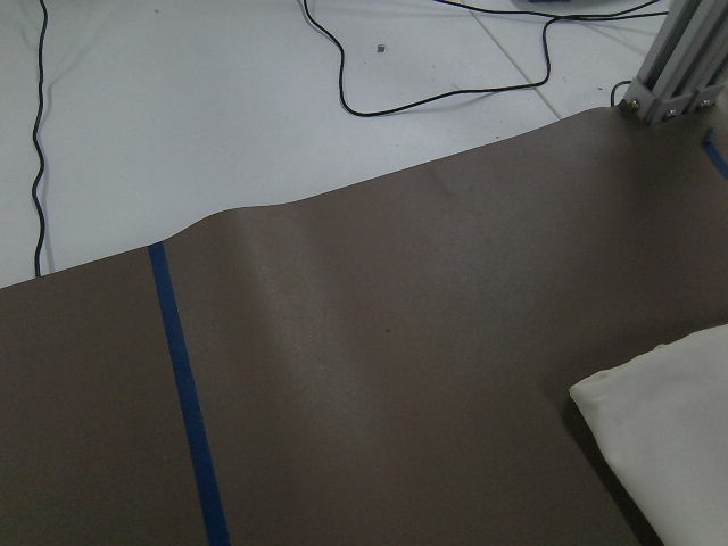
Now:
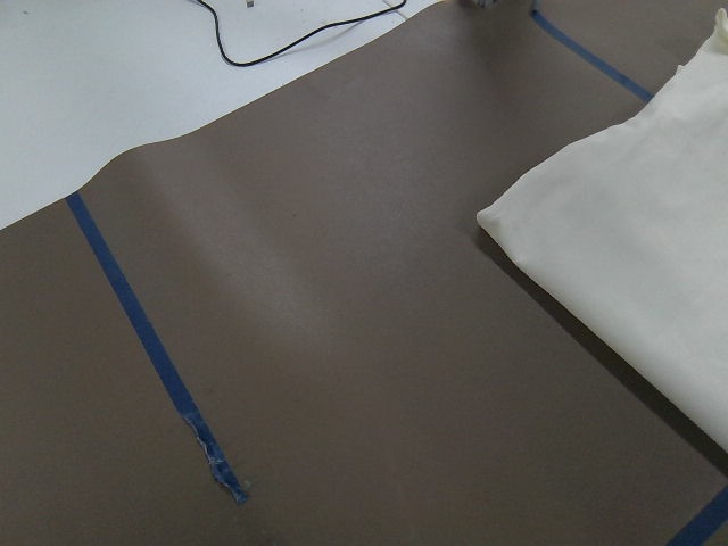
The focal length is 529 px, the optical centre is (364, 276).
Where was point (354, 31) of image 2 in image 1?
[484, 101]
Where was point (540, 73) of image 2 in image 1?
[704, 221]
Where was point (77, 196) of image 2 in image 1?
[161, 247]
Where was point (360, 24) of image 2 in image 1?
[491, 95]
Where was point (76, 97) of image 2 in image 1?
[185, 112]
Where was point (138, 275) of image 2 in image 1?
[203, 361]
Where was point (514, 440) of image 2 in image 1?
out of view
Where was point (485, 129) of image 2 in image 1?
[627, 276]
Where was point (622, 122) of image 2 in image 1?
out of view
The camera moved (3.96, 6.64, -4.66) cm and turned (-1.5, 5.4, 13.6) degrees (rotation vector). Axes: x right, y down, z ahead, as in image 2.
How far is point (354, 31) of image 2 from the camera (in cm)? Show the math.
In image 1: (484, 101)
Lens distortion: small
With the camera's turn undone = (484, 101) rotated by (1.5, -5.4, -13.6) degrees = (388, 71)
Parallax in y = 71 − 31 = 40 px
Pixels from centre = 71 − 276 = -205 px
Depth = (focal length × move down − pixels from centre × move ahead) / parallax = (529 × 6.64 − (-205) × (-4.66)) / 40 = (3512.56 − 955.3) / 40 = 2557.26 / 40 = 63.9 cm
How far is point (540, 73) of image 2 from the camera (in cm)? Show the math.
In image 1: (704, 221)
Lens distortion: small
With the camera's turn undone = (704, 221) rotated by (1.5, -5.4, -13.6) degrees = (617, 141)
Parallax in x = 617 − 540 = 77 px
Pixels from centre = 617 − 364 = 253 px
Depth = (focal length × move right − pixels from centre × move ahead) / parallax = (529 × 3.96 − 253 × (-4.66)) / 77 = (2094.84 − (-1178.98)) / 77 = 3273.82 / 77 = 42.5 cm
